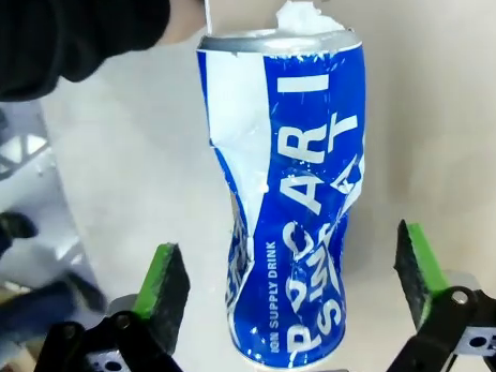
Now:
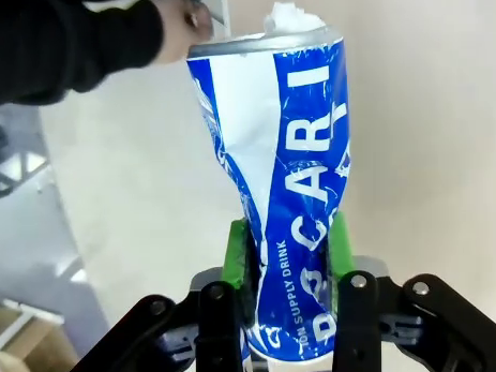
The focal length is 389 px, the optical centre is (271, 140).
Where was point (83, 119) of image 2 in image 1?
[83, 101]
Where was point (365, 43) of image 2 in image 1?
[400, 42]
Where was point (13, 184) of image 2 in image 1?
[13, 167]
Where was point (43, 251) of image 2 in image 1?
[44, 234]
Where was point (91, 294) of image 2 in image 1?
[92, 277]
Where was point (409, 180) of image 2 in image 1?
[444, 216]
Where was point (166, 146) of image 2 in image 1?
[168, 129]
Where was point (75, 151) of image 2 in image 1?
[75, 134]
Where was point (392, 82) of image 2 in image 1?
[432, 94]
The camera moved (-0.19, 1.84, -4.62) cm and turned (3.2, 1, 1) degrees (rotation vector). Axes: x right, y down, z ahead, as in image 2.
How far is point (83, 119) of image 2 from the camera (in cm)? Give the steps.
Match in image 1: (83, 101)
Lens distortion: too large to triangulate
Depth ≈ 127.8 cm
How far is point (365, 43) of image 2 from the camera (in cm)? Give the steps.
Match in image 1: (400, 42)
Lens distortion: too large to triangulate
Depth ≈ 18.4 cm
